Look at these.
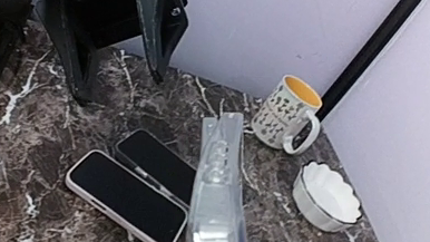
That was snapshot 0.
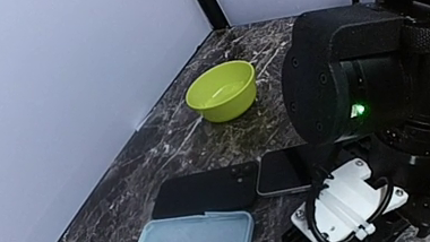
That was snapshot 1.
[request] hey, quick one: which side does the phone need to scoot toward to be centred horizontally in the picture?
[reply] Left.
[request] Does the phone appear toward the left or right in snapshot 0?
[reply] Left.
